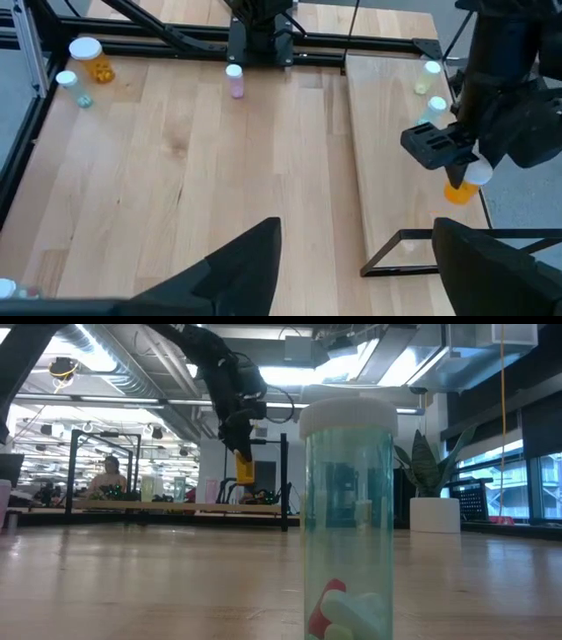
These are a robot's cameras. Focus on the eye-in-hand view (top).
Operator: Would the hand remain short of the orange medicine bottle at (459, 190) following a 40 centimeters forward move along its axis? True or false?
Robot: False.
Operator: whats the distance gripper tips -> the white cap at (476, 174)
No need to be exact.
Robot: 33 centimeters.
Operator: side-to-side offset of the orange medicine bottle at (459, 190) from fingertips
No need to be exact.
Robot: 16 centimeters to the right.
